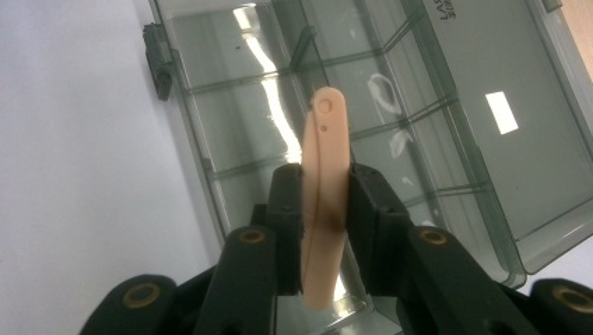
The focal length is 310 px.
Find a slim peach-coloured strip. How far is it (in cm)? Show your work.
Pixel: (325, 203)
Endpoints: (325, 87), (325, 306)
Size in pixels = 306 - 87 = 219 px
True size ~ 6.7 cm
Depth = focal length * true size / size in pixels = 310 * 6.7 / 219 = 9.5 cm
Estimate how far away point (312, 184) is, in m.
0.085
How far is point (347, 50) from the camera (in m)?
0.188
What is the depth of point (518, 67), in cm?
21.0
